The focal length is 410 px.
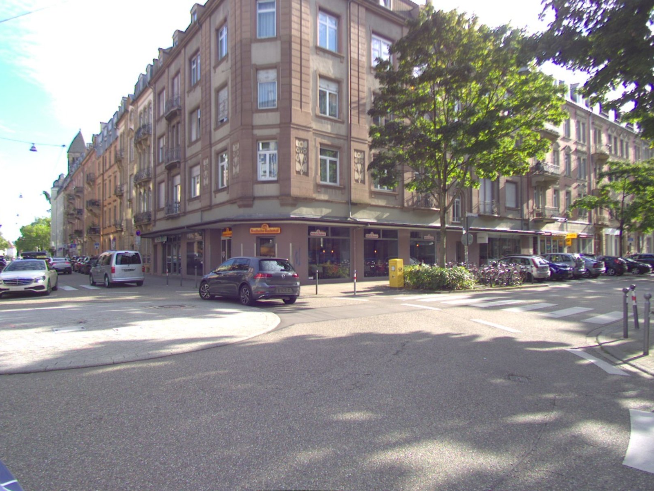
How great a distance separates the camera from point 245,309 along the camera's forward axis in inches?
431

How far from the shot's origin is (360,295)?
1676cm

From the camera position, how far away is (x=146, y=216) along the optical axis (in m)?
32.9

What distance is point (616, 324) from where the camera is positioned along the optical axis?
10.2 m

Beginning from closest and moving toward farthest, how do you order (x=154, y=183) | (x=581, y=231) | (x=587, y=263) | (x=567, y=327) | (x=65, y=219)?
(x=567, y=327), (x=587, y=263), (x=154, y=183), (x=581, y=231), (x=65, y=219)

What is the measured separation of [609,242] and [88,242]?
2607 inches

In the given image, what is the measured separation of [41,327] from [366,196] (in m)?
17.9

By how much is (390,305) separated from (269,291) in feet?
13.2

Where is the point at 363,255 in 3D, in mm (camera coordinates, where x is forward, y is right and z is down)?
(22777, 1997, 519)

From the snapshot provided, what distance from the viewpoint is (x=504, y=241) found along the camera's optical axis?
118ft

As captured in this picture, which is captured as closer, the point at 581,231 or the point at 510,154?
the point at 510,154

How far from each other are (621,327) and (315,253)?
18.5 m

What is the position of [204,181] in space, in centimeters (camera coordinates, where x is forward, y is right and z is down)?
(2396, -735, -371)

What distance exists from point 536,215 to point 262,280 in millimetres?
30750

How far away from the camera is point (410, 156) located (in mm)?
17194

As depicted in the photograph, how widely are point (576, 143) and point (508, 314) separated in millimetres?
37016

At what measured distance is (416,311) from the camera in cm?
1127

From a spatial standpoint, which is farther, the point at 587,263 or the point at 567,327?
the point at 587,263

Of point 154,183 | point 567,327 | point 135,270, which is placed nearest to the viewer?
point 567,327

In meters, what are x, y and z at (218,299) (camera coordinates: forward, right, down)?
(13.29, -3.61, 1.74)

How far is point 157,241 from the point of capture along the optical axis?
96.5 feet

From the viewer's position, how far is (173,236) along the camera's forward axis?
2816 cm

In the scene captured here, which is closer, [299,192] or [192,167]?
[299,192]
